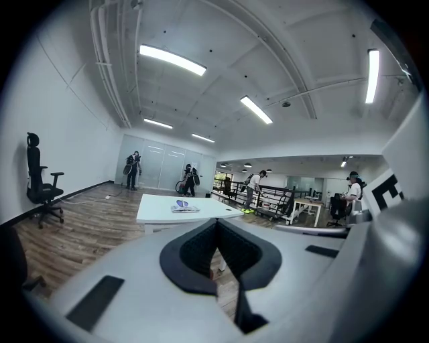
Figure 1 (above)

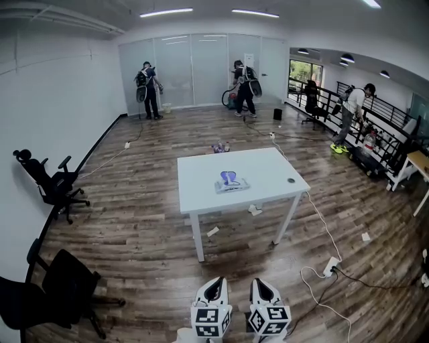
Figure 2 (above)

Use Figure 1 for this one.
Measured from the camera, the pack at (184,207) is 0.76 m away.
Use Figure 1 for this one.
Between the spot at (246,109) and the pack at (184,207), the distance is 3.94 m.
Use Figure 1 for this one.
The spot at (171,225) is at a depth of 0.59 m.
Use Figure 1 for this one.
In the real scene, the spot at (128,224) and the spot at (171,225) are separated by 1.55 m, point to point.
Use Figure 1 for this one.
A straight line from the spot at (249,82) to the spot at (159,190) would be 5.42 m long.
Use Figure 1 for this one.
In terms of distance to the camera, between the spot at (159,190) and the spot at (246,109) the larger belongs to the spot at (159,190).
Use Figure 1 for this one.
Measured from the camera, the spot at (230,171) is 5.97 m away.
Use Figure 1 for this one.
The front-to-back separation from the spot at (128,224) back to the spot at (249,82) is 0.80 m.
